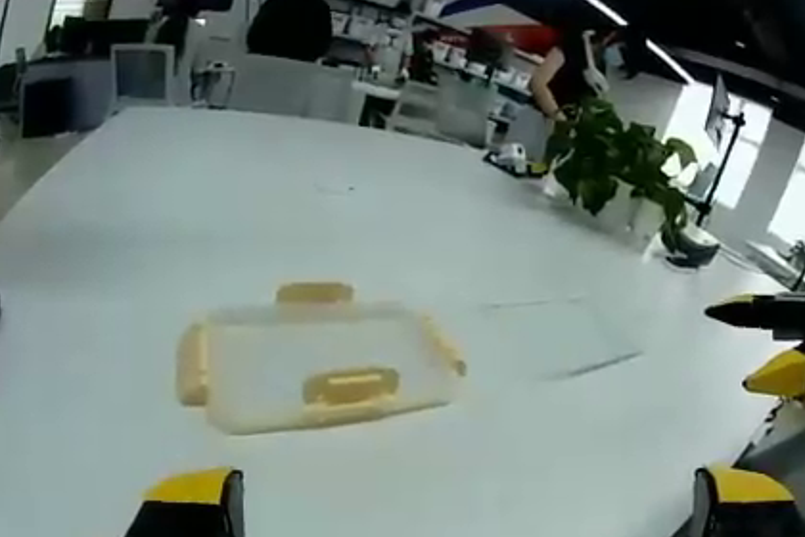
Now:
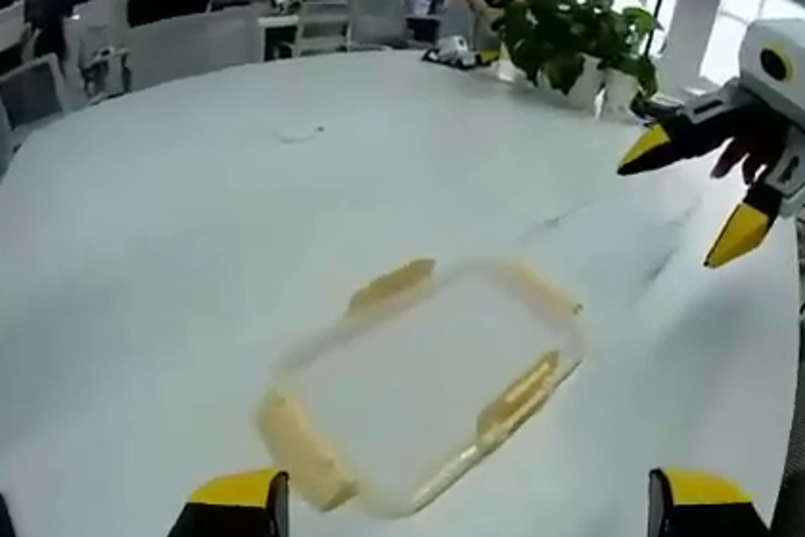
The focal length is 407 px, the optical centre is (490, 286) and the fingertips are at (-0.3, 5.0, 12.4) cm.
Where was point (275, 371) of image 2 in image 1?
[209, 317]
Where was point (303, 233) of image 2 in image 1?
[290, 251]
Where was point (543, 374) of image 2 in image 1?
[373, 383]
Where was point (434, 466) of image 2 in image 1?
[269, 414]
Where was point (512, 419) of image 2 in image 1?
[342, 409]
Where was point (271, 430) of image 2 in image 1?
[183, 345]
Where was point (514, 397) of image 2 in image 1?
[337, 384]
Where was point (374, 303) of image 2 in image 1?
[296, 303]
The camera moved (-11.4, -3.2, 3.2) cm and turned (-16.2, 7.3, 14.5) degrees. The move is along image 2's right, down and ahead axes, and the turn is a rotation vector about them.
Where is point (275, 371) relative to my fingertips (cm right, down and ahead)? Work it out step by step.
In image 1: (209, 317)
Lens distortion: too large to triangulate
Estimated depth: about 19.3 cm
Right of the camera: about -11.5 cm
Down from the camera: about 4.6 cm
Offset = (right, down, depth) - fingertips = (-11.5, 4.6, 19.3) - (-0.3, 5.0, 12.4) = (-11.2, -0.4, 6.9) cm
Would closing now pinch that exact spot? no
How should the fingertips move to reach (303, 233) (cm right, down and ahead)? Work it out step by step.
In image 1: (290, 251)
Lens distortion: too large to triangulate
Estimated depth: about 29.1 cm
Right of the camera: about -14.5 cm
Down from the camera: about -4.1 cm
Offset = (right, down, depth) - fingertips = (-14.5, -4.1, 29.1) - (-0.3, 5.0, 12.4) = (-14.2, -9.1, 16.7) cm
Would closing now pinch that exact spot? no
